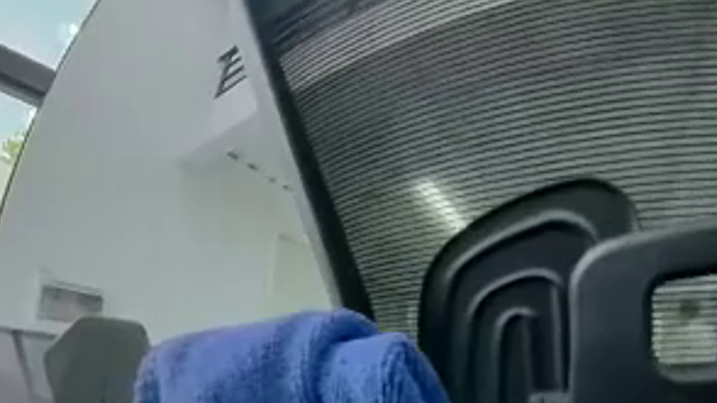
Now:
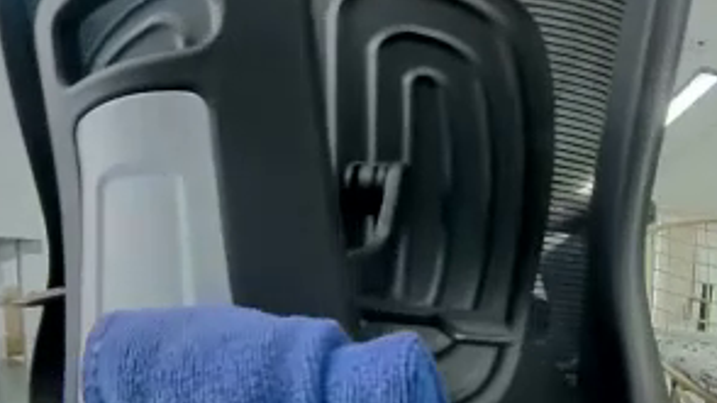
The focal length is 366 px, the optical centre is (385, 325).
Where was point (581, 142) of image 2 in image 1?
out of view
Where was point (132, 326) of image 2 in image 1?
moved
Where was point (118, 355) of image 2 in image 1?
moved
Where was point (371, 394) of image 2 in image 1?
moved
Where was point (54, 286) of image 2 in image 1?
out of view
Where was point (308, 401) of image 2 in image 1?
moved
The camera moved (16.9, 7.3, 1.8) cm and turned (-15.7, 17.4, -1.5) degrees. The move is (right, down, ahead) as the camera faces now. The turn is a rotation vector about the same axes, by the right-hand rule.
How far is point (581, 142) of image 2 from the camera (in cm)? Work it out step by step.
In image 1: out of view, so can't triangulate
Depth ≈ 16.2 cm
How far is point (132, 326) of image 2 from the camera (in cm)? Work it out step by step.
In image 1: it moved, so can't triangulate
Depth ≈ 8.7 cm
